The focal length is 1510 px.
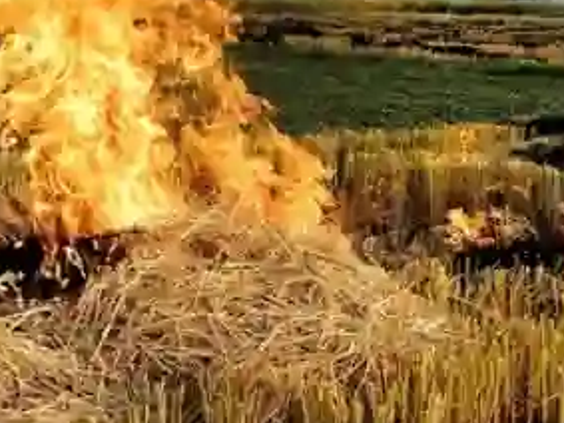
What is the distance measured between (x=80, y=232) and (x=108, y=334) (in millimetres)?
853

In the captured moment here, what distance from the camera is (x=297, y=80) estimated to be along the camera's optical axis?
52.2 feet

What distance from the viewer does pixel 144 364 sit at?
3502mm

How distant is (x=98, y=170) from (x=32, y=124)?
0.84 ft

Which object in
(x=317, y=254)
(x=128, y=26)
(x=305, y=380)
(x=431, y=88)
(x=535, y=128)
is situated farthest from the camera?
(x=431, y=88)

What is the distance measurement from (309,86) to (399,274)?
434 inches

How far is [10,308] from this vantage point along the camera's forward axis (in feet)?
12.9

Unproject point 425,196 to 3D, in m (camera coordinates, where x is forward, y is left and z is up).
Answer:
(6.84, -0.64, 0.07)

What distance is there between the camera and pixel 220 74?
584 cm

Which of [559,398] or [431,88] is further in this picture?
[431,88]

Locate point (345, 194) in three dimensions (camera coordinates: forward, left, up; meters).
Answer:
(6.92, -0.29, 0.08)

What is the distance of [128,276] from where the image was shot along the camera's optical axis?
390 centimetres

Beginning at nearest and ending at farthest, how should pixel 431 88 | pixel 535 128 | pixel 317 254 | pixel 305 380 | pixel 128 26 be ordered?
pixel 305 380, pixel 317 254, pixel 128 26, pixel 535 128, pixel 431 88

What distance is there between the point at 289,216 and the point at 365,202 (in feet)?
4.82

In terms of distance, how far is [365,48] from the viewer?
1705 cm

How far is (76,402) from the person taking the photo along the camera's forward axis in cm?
318

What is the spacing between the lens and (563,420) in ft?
11.1

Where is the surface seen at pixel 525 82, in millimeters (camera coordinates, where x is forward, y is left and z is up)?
(16107, -2537, 1354)

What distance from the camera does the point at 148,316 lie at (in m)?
3.68

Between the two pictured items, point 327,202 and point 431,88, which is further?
point 431,88

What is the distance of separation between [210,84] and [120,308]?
2.36 metres

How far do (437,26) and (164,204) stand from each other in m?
12.9

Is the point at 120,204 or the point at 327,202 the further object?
the point at 327,202
